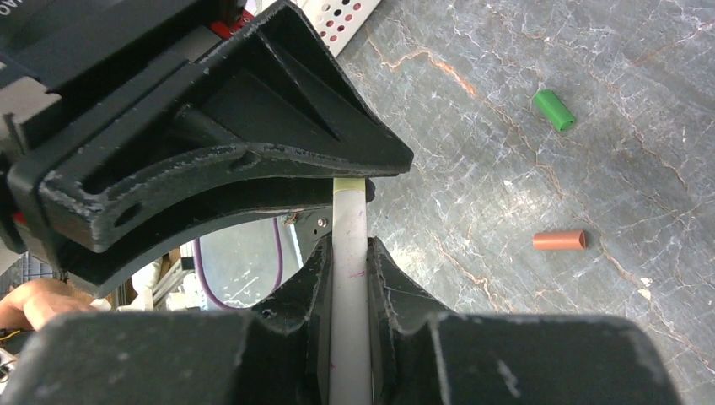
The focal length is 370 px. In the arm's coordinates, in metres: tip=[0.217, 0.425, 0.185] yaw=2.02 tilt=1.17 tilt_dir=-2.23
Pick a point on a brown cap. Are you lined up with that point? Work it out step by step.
Brown cap: pixel (552, 240)
Going straight down, the gripper lands at: (351, 244)
Gap right in the image ≈ 0.024 m
Gap up in the image ≈ -0.001 m
Image right, in the arm's axes = (cos(yaw), sin(yaw)) = (cos(2.02), sin(2.02)) = (-0.434, 0.901)
Image up, in the arm's axes = (-sin(yaw), cos(yaw)) = (-0.901, -0.434)
Move = gap right × image right + gap up × image up = 0.024 × (-0.434, 0.901) + (-0.001) × (-0.901, -0.434) = (-0.010, 0.022) m
New position = tip + move = (0.217, 0.425) + (-0.010, 0.022) = (0.207, 0.447) m
Length of the move = √((-0.010)² + 0.022²) = 0.024 m
Lined up (within 0.02 m)? 0.024 ≥ 0.02, so no
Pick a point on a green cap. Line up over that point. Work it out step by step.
Green cap: pixel (547, 101)
Going straight down, the gripper lands at: (351, 244)
Gap right in the image ≈ 0.026 m
Gap up in the image ≈ 0.095 m
Image right, in the arm's axes = (cos(yaw), sin(yaw)) = (cos(2.02), sin(2.02)) = (-0.434, 0.901)
Image up, in the arm's axes = (-sin(yaw), cos(yaw)) = (-0.901, -0.434)
Move = gap right × image right + gap up × image up = 0.026 × (-0.434, 0.901) + 0.095 × (-0.901, -0.434) = (-0.097, -0.018) m
New position = tip + move = (0.217, 0.425) + (-0.097, -0.018) = (0.120, 0.407) m
Length of the move = √((-0.097)² + (-0.018)²) = 0.099 m
Lined up already (within 0.02 m)? 0.099 ≥ 0.02, so no
